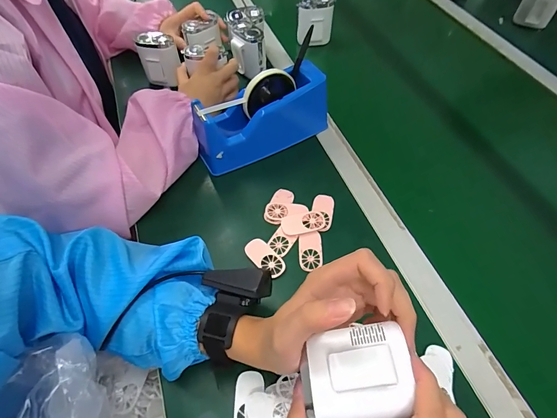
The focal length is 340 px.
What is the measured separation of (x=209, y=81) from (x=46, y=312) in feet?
1.298

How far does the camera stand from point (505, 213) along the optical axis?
88.2cm

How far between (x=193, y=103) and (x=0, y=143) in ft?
0.710

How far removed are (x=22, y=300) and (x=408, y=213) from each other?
917 mm

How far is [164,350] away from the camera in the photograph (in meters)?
0.308

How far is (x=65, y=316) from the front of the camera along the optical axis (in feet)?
1.061

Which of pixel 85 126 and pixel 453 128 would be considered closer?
pixel 85 126

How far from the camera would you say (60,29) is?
44.2cm

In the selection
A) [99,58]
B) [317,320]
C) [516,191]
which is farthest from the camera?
[516,191]

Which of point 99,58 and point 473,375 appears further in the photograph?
point 99,58

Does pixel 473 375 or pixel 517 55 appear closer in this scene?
pixel 473 375

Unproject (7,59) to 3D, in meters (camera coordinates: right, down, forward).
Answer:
(-0.269, -0.148, 0.339)

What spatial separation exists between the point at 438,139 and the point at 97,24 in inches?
32.45

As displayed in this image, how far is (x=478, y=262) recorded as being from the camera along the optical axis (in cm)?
90.7

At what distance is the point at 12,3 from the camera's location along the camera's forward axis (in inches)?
14.56

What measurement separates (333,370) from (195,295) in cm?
15.9

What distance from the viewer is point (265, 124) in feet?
1.607

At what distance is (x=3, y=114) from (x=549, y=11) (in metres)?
0.980

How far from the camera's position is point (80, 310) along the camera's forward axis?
1.083 feet

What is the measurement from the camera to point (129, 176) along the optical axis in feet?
1.416

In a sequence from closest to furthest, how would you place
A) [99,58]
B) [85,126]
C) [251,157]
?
1. [85,126]
2. [251,157]
3. [99,58]

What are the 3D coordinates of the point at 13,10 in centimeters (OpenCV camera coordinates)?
(-28.3, -21.2, 36.5)

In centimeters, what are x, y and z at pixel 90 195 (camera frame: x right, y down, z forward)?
(-21.8, -1.5, 39.5)
